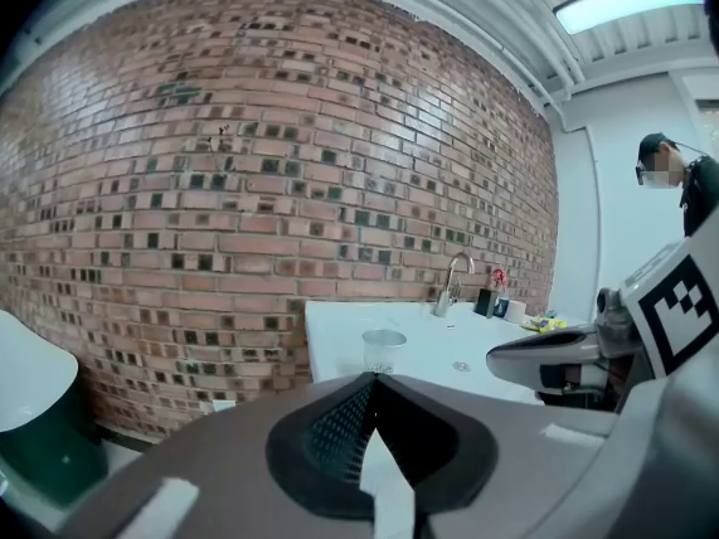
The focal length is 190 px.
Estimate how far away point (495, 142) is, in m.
0.814
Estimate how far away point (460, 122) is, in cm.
70.7
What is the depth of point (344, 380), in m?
0.093
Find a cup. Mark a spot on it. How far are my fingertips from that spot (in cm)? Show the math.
Where the fingertips would meet: pixel (386, 366), depth ~ 11.0 cm
Cup: pixel (380, 344), depth ~ 28.5 cm
Forward = object depth - fingertip depth = 28.5 - 11.0 = 17.5 cm
Right of the fingertips ~ 0.3 cm
Down from the fingertips ~ 4.8 cm
Straight-line distance = sqrt(forward**2 + right**2 + down**2) = sqrt(17.5**2 + 0.3**2 + 4.8**2) = 18.1 cm
